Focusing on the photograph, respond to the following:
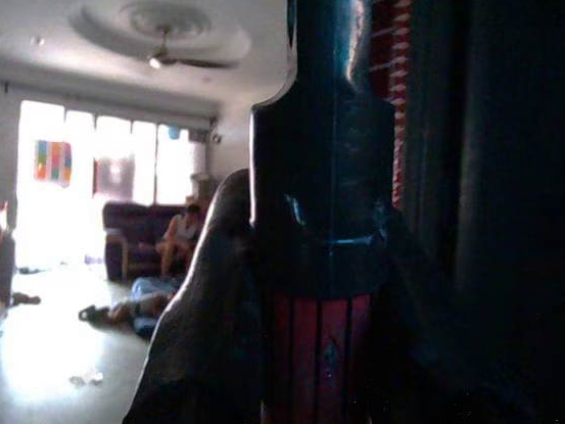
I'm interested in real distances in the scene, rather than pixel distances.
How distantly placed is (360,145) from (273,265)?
0.073ft

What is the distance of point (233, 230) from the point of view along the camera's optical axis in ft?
0.231

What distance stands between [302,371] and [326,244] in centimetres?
2.2

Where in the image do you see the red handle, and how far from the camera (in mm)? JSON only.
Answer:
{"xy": [318, 371], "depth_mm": 66}

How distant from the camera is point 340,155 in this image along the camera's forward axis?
60 mm

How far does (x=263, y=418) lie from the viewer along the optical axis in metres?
0.073

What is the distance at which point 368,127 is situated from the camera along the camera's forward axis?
60 millimetres

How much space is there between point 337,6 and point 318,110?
15 millimetres

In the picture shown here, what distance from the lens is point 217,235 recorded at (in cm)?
7.0

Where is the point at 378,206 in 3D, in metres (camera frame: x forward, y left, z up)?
(0.063, -0.014, 0.001)

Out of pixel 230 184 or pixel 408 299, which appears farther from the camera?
pixel 230 184

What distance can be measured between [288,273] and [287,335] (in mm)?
11

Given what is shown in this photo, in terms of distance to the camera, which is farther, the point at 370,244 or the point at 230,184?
the point at 230,184

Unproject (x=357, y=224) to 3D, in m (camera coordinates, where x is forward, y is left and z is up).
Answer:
(0.062, -0.011, -0.002)

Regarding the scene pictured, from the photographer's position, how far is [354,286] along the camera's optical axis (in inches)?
2.46

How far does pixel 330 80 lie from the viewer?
60 mm

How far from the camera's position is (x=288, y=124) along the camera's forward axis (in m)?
0.061
